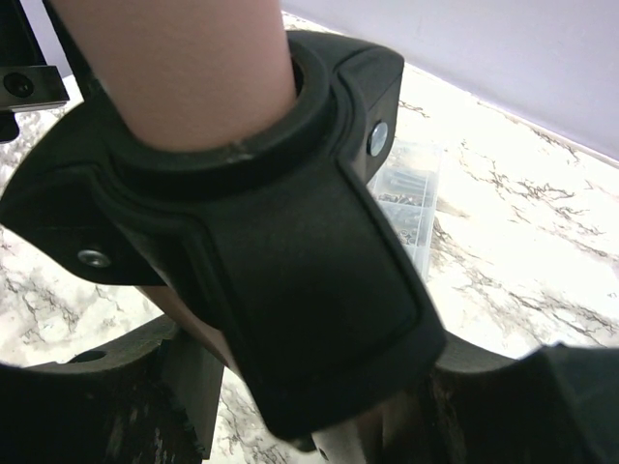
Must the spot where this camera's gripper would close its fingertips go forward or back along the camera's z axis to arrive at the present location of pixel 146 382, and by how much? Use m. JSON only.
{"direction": "back", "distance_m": 0.077}

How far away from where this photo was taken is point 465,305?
36.8 cm

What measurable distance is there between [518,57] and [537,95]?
55mm

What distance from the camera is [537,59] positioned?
0.47 metres

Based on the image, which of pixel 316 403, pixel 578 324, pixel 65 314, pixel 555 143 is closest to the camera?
pixel 316 403

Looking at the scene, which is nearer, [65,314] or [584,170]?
[65,314]

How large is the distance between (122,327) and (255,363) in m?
0.40

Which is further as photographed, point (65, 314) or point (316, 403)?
point (65, 314)

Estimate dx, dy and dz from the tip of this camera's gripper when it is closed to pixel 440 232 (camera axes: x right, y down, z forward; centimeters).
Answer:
(14.9, -2.2, 27.4)

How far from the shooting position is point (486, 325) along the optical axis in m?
0.35

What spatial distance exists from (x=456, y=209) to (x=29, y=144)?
656 mm

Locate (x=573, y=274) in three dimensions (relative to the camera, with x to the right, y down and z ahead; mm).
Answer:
(262, 39, 376)

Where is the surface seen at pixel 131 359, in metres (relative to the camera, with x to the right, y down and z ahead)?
(-0.035, 0.024, 0.073)

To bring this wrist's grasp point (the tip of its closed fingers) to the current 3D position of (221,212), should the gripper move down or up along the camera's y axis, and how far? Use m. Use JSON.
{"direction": "up", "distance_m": 0.023}

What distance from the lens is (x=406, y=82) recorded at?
1.965 feet

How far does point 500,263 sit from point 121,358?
39.5cm

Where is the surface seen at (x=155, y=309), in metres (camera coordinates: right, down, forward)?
(-0.168, 0.080, 0.402)

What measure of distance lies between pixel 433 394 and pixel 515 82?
0.57 metres

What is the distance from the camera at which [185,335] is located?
0.09 metres

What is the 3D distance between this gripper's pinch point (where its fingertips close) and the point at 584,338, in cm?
32.3

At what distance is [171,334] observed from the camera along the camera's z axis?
90mm

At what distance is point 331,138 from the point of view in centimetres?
5.6

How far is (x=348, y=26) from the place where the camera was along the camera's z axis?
0.69m

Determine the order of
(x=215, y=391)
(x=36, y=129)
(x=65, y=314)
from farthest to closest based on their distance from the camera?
(x=36, y=129) → (x=65, y=314) → (x=215, y=391)

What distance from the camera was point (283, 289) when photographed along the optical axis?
0.159 feet

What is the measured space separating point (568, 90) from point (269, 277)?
0.56 metres
